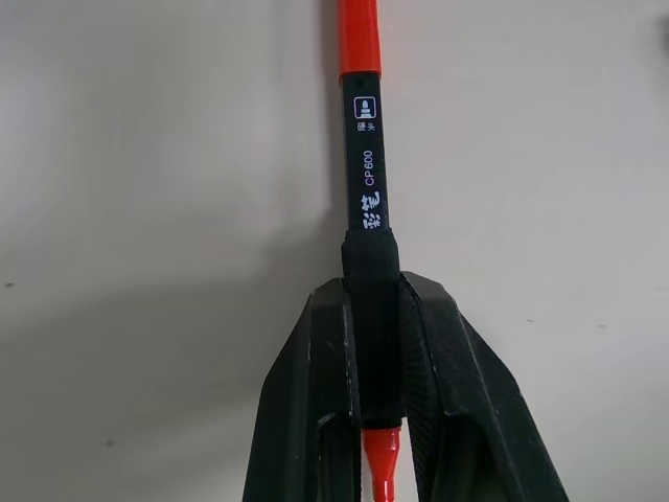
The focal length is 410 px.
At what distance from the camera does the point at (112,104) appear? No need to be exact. around 10 centimetres
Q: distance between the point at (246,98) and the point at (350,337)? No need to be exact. around 7 centimetres
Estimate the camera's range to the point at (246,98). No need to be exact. around 10 centimetres
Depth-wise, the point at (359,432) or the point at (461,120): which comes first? the point at (359,432)
